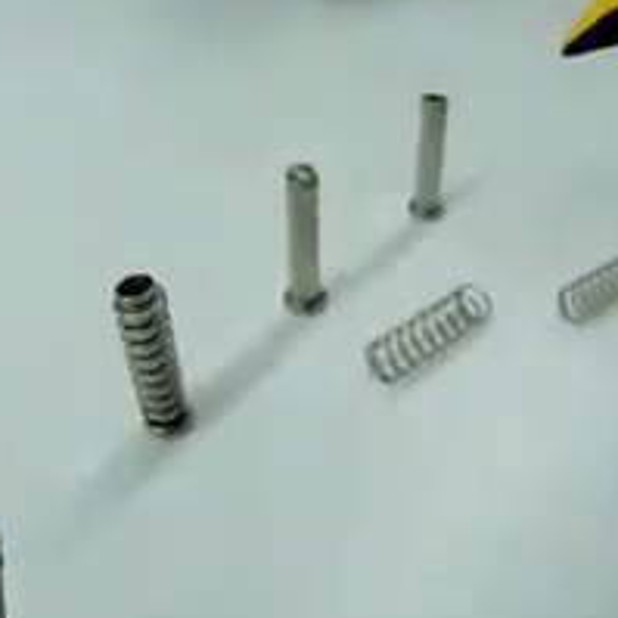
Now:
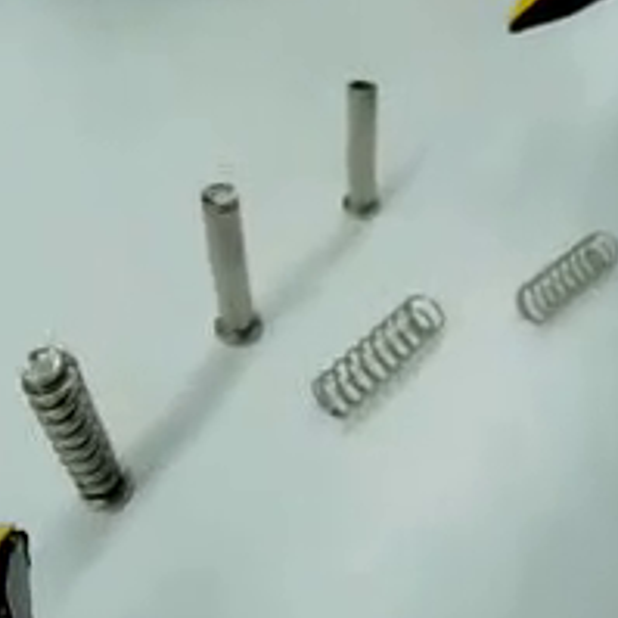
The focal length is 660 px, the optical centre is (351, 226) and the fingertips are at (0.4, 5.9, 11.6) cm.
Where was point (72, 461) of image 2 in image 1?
[143, 384]
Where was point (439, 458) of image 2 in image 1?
[476, 428]
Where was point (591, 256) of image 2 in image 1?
out of view
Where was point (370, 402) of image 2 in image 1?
[417, 373]
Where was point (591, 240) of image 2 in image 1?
out of view
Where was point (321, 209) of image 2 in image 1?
[388, 210]
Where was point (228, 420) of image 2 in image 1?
[287, 378]
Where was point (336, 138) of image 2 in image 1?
[409, 145]
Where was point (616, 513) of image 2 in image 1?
out of view
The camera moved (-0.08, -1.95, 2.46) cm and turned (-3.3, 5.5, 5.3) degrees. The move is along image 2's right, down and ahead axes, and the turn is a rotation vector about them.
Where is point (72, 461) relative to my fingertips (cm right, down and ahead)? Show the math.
Same point in image 1: (143, 384)
Lens distortion: too large to triangulate
Depth by eye ≈ 16.0 cm
Right of the camera ≈ -7.6 cm
Down from the camera ≈ 6.4 cm
Offset = (right, down, depth) − fingertips = (-7.6, 6.4, 16.0) − (0.4, 5.9, 11.6) = (-8.0, 0.5, 4.4) cm
Would the fingertips close on that exact spot? no
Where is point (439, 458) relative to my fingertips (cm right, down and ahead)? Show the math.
Same point in image 1: (476, 428)
Lens distortion: significant, but it mostly cancels in the depth
Corrected for the turn = (476, 428) rotated by (3.3, -5.5, -5.3) degrees = (426, 375)
Parallax in y = 375 − 458 = -83 px
Pixels from centre = 375 − 226 = 149 px
Depth = (focal length × move down − pixels from centre × move ahead) ÷ parallax = (660 × (-1.95) − 149 × 2.46) ÷ (-83) = (-1287 − 366.54) ÷ (-83) = -1653.54 ÷ (-83) = 19.9 cm
Right of the camera ≈ 2.8 cm
Down from the camera ≈ 7.4 cm
Offset = (right, down, depth) − fingertips = (2.8, 7.4, 19.9) − (0.4, 5.9, 11.6) = (2.4, 1.5, 8.3) cm
Would the fingertips close on that exact spot? no
